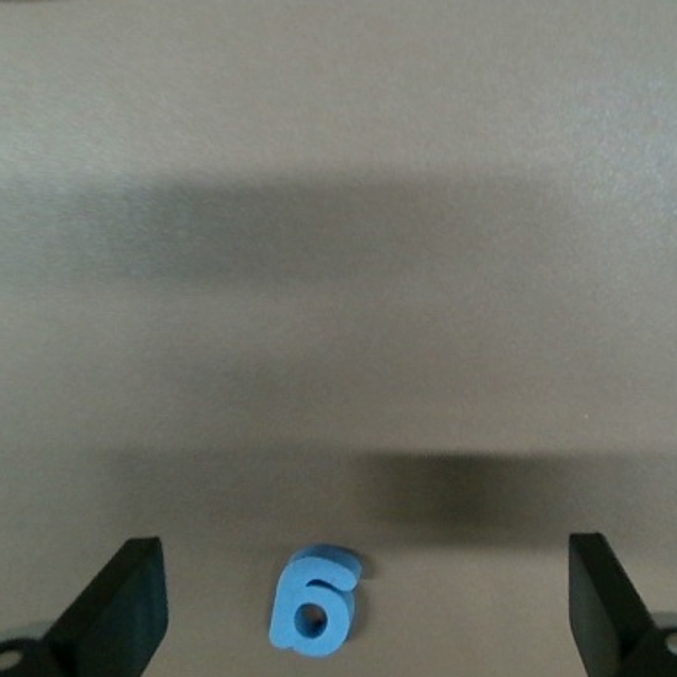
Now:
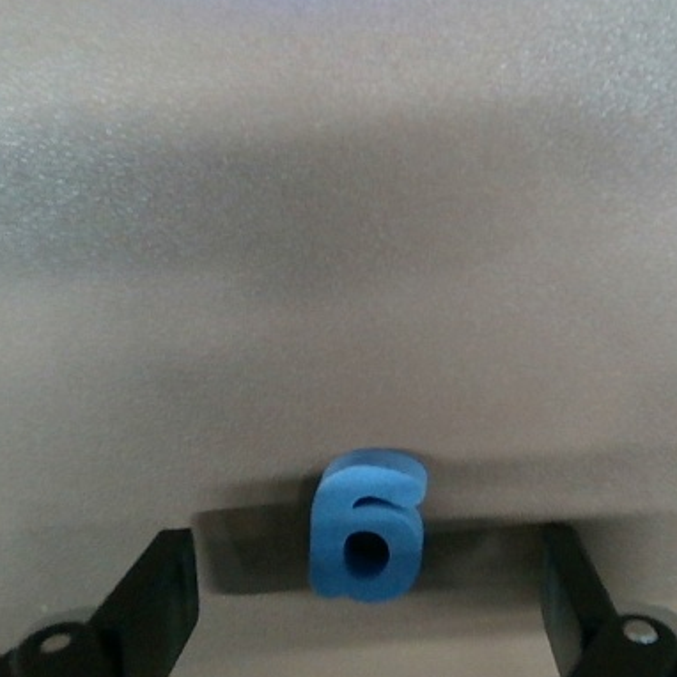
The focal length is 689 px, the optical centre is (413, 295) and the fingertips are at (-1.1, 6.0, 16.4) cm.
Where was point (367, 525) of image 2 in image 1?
[314, 599]
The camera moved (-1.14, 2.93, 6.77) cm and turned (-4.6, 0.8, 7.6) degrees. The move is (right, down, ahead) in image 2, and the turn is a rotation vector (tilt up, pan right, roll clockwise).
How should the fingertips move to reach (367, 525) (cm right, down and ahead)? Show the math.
Same point in image 1: (314, 599)
Lens distortion: small
Corrected for the turn = (314, 599) rotated by (4.6, -0.8, -7.6) degrees = (344, 546)
Disparity in x = 344 - 367 = -23 px
Pixels from centre = 344 - 413 = -69 px
Depth = (focal length * move right - pixels from centre * move ahead) / disparity = (689 * (-1.14) - (-69) * 6.77) / (-23) = (-785.46 - (-467.13)) / (-23) = -318.33 / (-23) = 13.8 cm
Right of the camera = (x - centre x) * depth / focal length = (367 - 413) * 13.8 / 689 = -0.9 cm
Down from the camera = (y - centre y) * depth / focal length = (525 - 295) * 13.8 / 689 = 4.6 cm
Offset = (right, down, depth) - fingertips = (-0.9, 4.6, 13.8) - (-1.1, 6.0, 16.4) = (0.2, -1.4, -2.6) cm
Between the fingers? maybe
